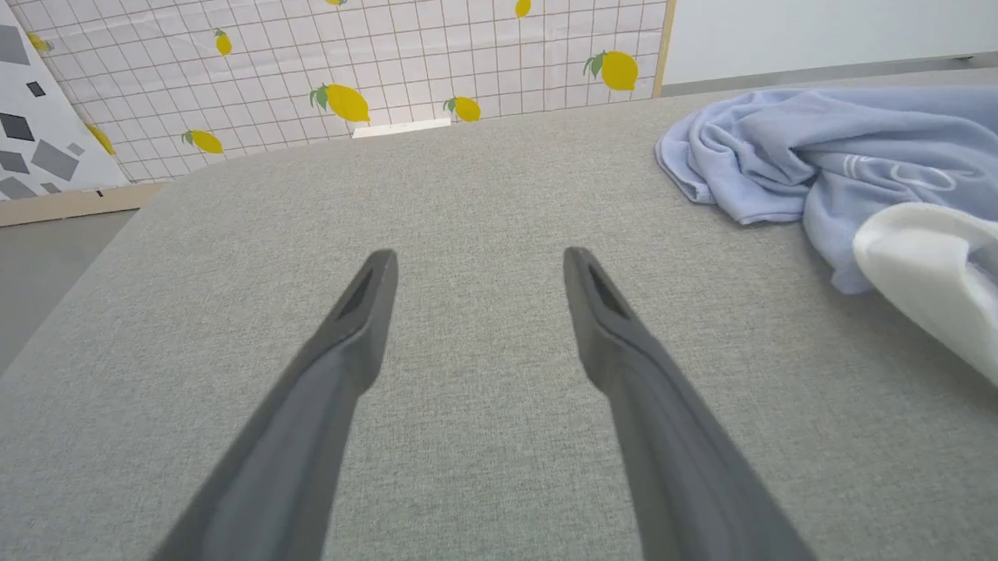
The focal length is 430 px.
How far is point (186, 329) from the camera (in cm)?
26.2
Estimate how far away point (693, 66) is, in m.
1.10
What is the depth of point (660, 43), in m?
0.88
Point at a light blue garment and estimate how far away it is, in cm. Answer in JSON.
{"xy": [791, 154], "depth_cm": 26.2}
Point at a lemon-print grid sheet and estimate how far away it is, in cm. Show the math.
Location: (234, 43)
Edge pixels: (44, 57), (657, 57)
Span in the image = 657 - 44 = 613 px
Actual span ≈ 124.7 cm
Distance from the camera = focal length × actual span / span in the image = 430 × 124.7 / 613 = 87.5 cm
